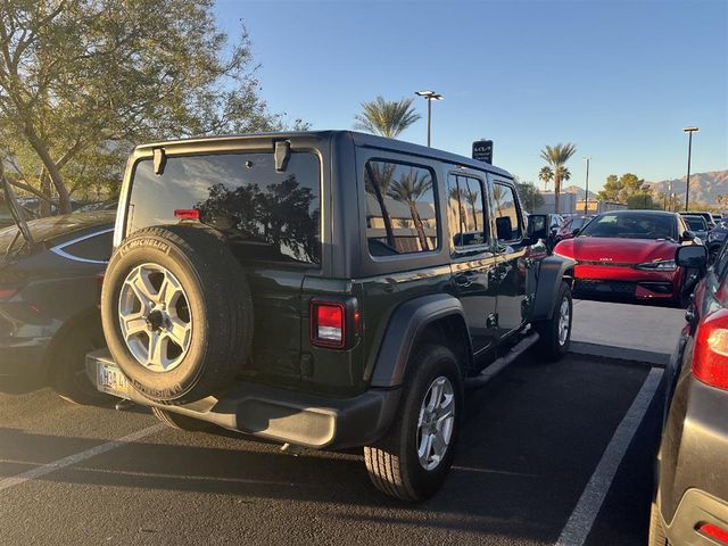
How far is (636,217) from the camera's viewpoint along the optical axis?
9.69 meters

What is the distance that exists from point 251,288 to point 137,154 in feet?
4.36

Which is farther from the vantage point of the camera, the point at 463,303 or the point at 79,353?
the point at 79,353

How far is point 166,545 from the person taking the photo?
272cm

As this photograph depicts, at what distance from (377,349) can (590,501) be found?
60.9 inches

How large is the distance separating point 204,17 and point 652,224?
10158 millimetres

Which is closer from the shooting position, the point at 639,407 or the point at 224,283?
the point at 224,283

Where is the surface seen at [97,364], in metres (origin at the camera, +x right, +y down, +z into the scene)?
(-1.61, 0.55, 3.39)

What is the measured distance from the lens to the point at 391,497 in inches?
124

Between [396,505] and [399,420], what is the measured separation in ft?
1.87

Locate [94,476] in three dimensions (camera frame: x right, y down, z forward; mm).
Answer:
(-1638, 1237, 3416)

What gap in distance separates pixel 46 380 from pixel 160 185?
1907mm

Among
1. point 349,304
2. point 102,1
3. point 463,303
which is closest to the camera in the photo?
point 349,304

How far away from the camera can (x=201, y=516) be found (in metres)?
2.97

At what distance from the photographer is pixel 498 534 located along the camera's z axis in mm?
2854

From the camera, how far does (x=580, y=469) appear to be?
11.6 ft

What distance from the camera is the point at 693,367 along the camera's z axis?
217 cm

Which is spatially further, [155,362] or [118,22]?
[118,22]

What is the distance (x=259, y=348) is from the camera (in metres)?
2.88

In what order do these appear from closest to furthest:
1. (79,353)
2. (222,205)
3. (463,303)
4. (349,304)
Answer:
(349,304)
(222,205)
(463,303)
(79,353)

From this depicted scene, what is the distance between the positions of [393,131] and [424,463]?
86.3ft

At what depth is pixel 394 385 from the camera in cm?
277

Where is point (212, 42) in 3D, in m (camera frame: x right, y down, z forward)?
(-3.51, -5.32, 12.96)
